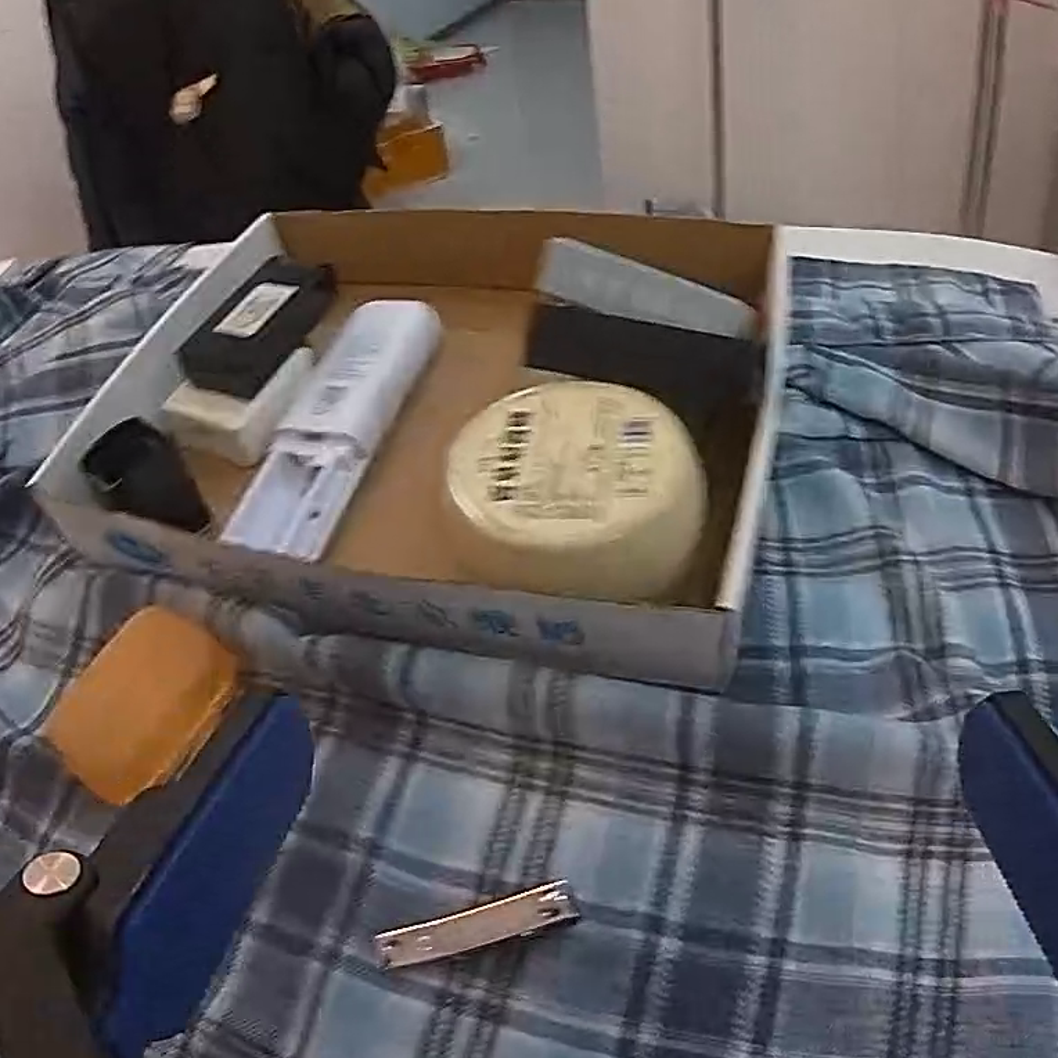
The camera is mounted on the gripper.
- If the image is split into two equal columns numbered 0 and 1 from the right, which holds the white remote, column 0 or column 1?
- column 1
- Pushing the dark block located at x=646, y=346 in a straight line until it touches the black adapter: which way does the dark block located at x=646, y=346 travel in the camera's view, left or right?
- left
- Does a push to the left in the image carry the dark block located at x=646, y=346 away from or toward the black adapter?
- toward
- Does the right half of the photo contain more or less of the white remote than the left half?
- less
